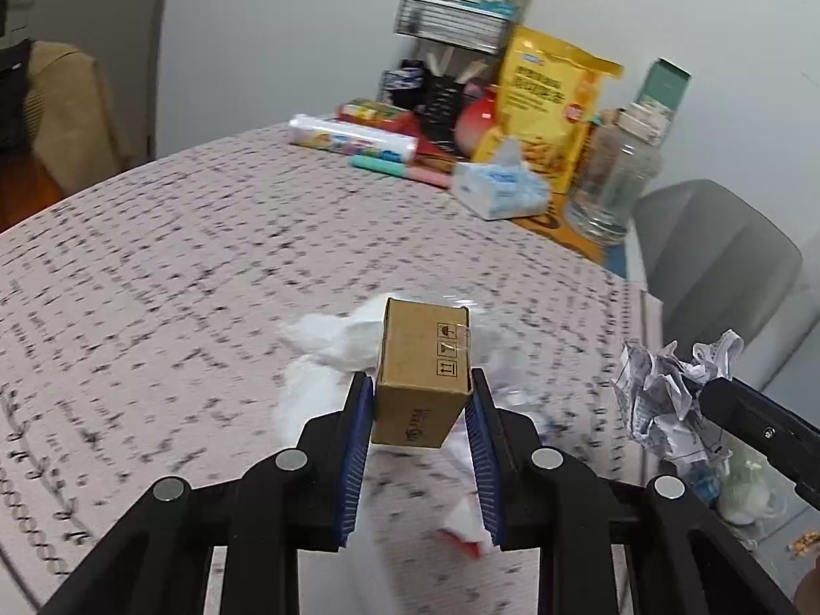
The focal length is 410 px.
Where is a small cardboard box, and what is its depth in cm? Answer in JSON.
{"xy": [421, 383], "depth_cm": 10.8}
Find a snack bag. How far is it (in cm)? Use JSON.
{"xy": [548, 84], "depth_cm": 64.7}
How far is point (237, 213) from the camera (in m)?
0.43
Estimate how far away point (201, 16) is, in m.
1.20
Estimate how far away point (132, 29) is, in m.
1.18
